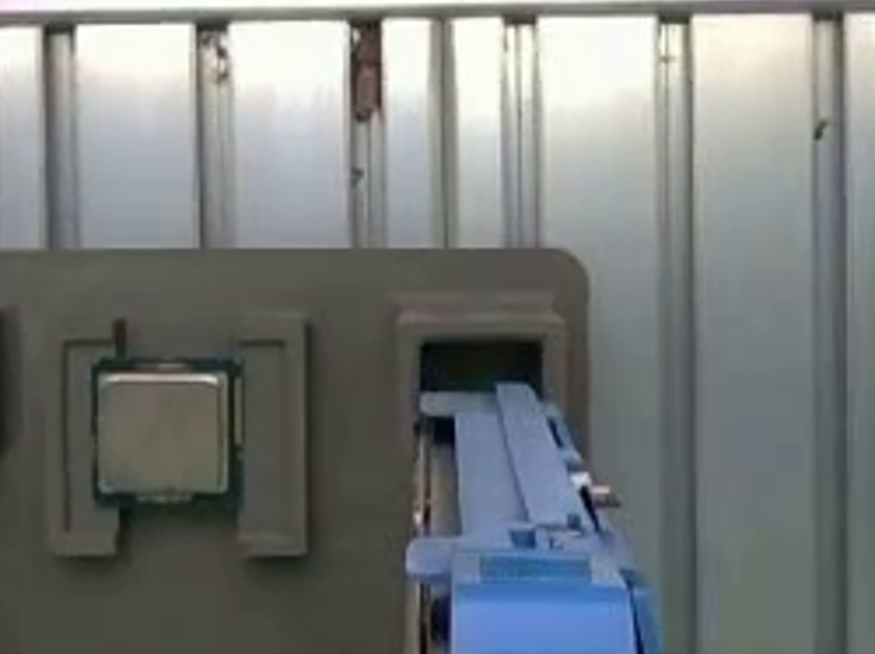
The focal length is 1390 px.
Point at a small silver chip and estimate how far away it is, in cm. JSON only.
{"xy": [166, 428], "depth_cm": 34.1}
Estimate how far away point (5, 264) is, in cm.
35.3
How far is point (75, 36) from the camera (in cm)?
36.2
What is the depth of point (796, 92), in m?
0.36
